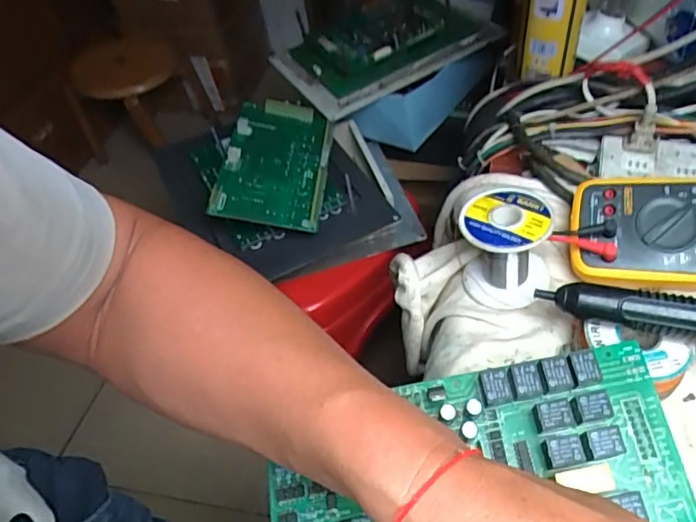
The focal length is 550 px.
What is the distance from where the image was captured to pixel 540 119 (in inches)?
20.48

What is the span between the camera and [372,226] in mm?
687

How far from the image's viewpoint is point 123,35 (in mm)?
1438

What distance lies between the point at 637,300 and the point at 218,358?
245mm

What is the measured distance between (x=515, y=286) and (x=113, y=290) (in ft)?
0.887

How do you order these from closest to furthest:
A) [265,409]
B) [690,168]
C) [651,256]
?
[265,409], [651,256], [690,168]

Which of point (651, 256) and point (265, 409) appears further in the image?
point (651, 256)

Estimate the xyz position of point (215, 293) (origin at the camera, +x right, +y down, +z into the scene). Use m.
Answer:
(-0.064, 0.016, 0.285)

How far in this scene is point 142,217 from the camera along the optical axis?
0.314 meters

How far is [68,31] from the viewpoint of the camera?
1434 millimetres

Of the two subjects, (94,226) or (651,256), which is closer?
(94,226)

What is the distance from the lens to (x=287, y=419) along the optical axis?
25.0 cm

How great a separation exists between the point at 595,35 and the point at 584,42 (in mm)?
13

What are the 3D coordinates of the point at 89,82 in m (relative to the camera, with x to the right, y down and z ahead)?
(-0.608, -0.426, 1.426)

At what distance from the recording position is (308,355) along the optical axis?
26.1cm

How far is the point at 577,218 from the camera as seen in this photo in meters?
0.414

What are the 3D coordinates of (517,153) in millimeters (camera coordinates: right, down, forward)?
(166, -105, 523)

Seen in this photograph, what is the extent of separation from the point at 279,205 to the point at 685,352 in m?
0.446

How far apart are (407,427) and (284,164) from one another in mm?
499

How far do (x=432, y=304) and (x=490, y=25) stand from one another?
0.515m

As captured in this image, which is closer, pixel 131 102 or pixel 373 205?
pixel 373 205

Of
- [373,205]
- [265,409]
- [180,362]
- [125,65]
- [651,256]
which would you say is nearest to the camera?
[265,409]

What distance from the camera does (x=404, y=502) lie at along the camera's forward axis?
208 millimetres
